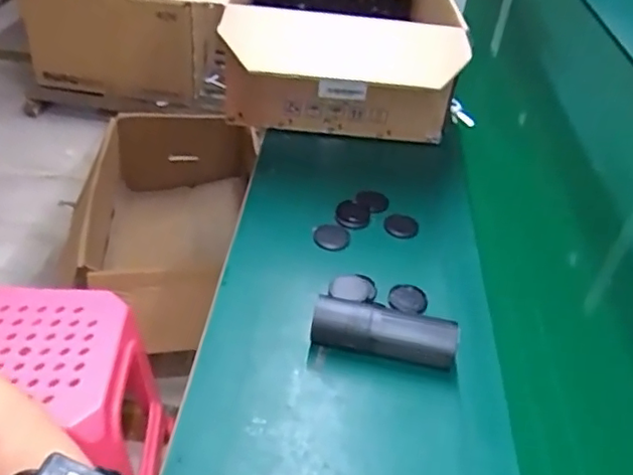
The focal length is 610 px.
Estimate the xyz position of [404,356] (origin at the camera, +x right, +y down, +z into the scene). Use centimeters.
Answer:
(10.0, 13.5, 69.6)

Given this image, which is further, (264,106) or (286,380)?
(264,106)

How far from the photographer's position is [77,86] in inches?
94.35

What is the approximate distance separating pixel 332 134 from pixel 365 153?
6.9 centimetres

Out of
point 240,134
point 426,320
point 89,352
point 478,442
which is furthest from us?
point 240,134

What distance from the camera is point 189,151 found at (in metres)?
1.888

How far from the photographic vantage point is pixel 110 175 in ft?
5.768

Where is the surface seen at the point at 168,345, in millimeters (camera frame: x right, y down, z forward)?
(-315, 230, 1310)

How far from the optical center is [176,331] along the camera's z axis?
1.304 m

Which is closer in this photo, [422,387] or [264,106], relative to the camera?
[422,387]

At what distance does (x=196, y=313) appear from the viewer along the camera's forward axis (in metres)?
1.293

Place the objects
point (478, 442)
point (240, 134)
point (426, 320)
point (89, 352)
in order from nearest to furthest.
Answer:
1. point (478, 442)
2. point (426, 320)
3. point (89, 352)
4. point (240, 134)

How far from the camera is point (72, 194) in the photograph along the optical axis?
6.718 feet

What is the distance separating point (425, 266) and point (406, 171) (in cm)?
27.2

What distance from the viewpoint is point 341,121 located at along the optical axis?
1079mm

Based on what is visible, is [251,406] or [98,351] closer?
[251,406]

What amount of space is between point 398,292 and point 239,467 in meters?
0.309

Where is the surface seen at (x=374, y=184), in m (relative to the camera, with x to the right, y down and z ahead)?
(0.096, -0.087, 0.994)

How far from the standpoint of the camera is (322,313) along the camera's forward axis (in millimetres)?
702

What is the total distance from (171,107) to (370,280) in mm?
1803

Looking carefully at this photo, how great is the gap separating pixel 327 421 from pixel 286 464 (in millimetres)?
66

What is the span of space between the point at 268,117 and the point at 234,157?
32.03 inches

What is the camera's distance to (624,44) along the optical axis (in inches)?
76.32
